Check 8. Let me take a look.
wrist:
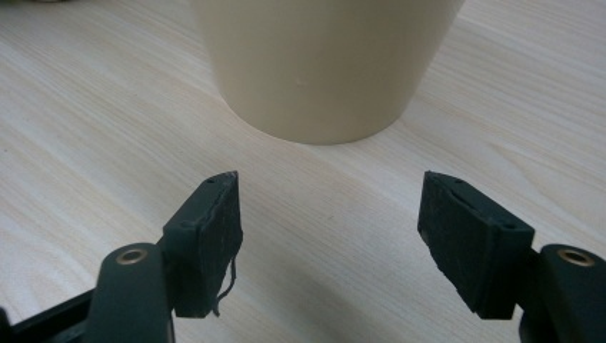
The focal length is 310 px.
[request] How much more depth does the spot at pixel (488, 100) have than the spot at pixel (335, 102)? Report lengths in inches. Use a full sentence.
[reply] From the viewpoint, the spot at pixel (488, 100) is farther than the spot at pixel (335, 102) by approximately 2.2 in.
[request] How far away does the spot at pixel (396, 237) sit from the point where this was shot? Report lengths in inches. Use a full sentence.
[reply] In this image, the depth of the spot at pixel (396, 237) is roughly 6.0 in.
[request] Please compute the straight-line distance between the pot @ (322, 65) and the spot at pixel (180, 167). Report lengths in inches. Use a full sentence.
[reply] In the real scene, the pot @ (322, 65) and the spot at pixel (180, 167) are separated by 3.6 in, point to point.
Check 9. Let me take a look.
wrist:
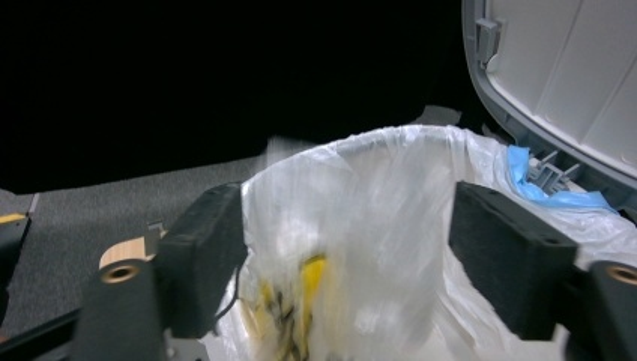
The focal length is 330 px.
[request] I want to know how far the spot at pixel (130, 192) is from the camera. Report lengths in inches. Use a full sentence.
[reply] The distance from the camera to the spot at pixel (130, 192) is 52.0 in.
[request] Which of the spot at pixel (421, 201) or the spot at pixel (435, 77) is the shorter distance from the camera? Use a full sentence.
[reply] Out of the spot at pixel (421, 201) and the spot at pixel (435, 77), closest to the camera is the spot at pixel (421, 201).
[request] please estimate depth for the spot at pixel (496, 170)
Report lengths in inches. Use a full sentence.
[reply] The spot at pixel (496, 170) is at a depth of 8.5 in.
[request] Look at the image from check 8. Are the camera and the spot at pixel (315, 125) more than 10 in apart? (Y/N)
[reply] N
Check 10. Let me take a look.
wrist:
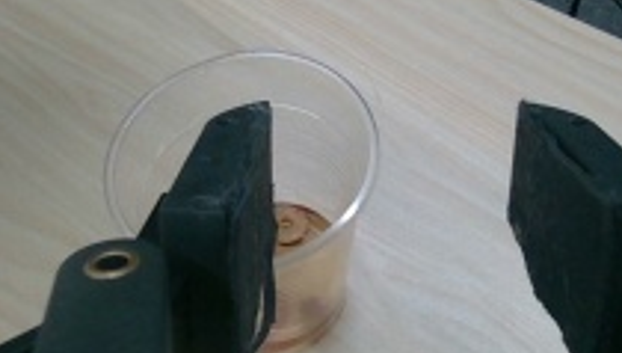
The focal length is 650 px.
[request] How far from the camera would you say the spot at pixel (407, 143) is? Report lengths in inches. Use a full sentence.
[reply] The spot at pixel (407, 143) has a depth from the camera of 10.9 in.
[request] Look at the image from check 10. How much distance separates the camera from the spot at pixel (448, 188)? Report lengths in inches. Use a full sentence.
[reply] Measured from the camera, the spot at pixel (448, 188) is 10.4 in away.
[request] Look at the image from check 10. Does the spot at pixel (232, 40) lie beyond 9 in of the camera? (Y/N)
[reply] Y
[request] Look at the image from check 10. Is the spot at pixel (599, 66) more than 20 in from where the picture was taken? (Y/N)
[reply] N
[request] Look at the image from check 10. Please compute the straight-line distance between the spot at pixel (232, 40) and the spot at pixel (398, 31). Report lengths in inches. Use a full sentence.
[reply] The Euclidean distance from the spot at pixel (232, 40) to the spot at pixel (398, 31) measures 3.2 in.
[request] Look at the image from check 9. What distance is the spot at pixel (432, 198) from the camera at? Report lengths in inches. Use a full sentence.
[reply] The estimated depth of the spot at pixel (432, 198) from the camera is 10.6 in.
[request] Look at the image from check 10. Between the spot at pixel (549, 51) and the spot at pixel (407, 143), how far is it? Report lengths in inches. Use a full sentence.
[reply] The spot at pixel (407, 143) and the spot at pixel (549, 51) sit about 3.5 in from each other.
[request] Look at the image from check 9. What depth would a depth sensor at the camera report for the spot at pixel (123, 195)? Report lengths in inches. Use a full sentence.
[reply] Relative to the camera, the spot at pixel (123, 195) sits at a depth of 52.0 in.
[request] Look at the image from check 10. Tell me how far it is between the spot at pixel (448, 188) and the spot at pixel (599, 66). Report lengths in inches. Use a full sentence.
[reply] The actual distance between the spot at pixel (448, 188) and the spot at pixel (599, 66) is close to 4.0 in.
